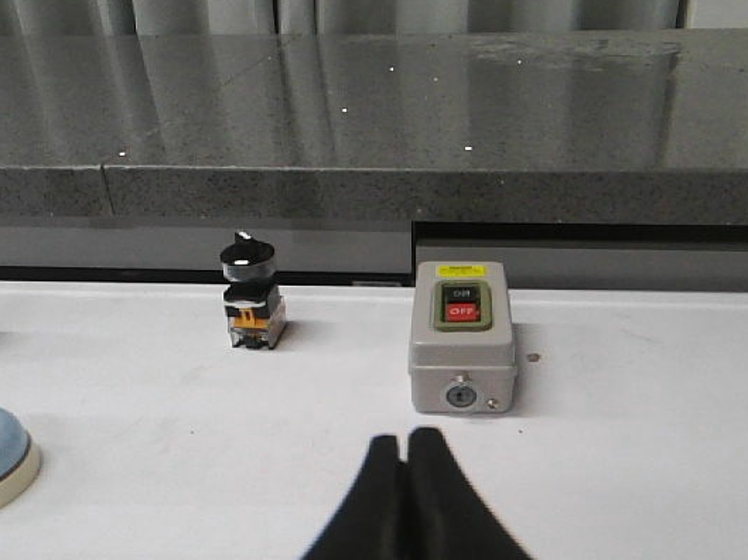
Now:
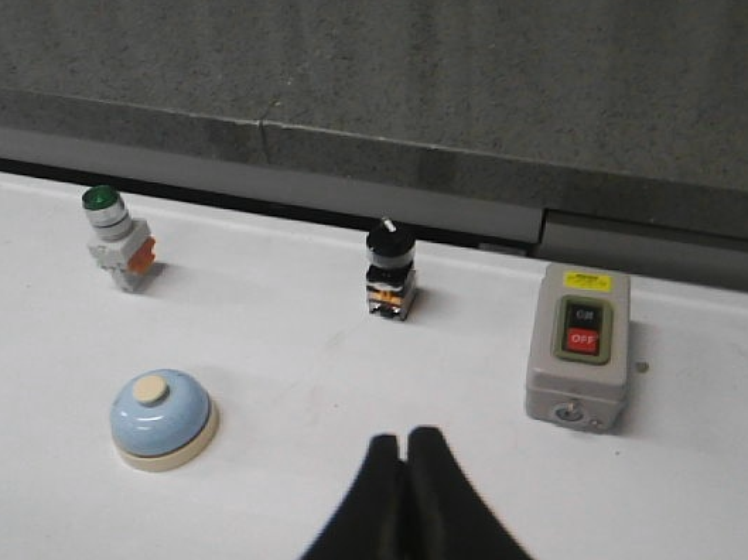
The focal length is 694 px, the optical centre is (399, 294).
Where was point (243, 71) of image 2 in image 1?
[87, 137]
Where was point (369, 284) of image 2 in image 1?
[228, 306]
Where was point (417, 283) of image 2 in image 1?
[286, 315]
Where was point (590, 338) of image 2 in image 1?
[469, 309]
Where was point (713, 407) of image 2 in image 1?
[612, 381]
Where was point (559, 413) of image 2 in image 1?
[450, 397]
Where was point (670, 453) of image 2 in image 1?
[577, 424]
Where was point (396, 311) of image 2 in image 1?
[263, 340]
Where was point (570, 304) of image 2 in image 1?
[446, 287]
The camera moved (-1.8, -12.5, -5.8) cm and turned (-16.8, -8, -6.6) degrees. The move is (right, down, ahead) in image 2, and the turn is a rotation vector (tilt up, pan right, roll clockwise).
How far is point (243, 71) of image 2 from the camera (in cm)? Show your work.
Match in image 1: (87, 137)
Lens distortion: small
With the camera's turn undone = (87, 137) rotated by (16.8, 8, 6.6) degrees = (200, -118)
Disparity in y = -118 − 71 = -189 px
Pixels from centre = -118 − 294 = -412 px
Depth = (focal length × move down − pixels from centre × move ahead) ÷ disparity = (694 × (-12.5) − (-412) × (-5.8)) ÷ (-189) = (-8675 − 2389.6) ÷ (-189) = -11064.6 ÷ (-189) = 58.5 cm
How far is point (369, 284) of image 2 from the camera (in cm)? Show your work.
Match in image 1: (228, 306)
Lens distortion: small
With the camera's turn undone = (228, 306) rotated by (16.8, 8, 6.6) degrees = (335, 85)
Disparity in y = 85 − 284 = -199 px
Pixels from centre = 85 − 294 = -209 px
Depth = (focal length × move down − pixels from centre × move ahead) ÷ disparity = (694 × (-12.5) − (-209) × (-5.8)) ÷ (-199) = (-8675 − 1212.2) ÷ (-199) = -9887.2 ÷ (-199) = 49.7 cm
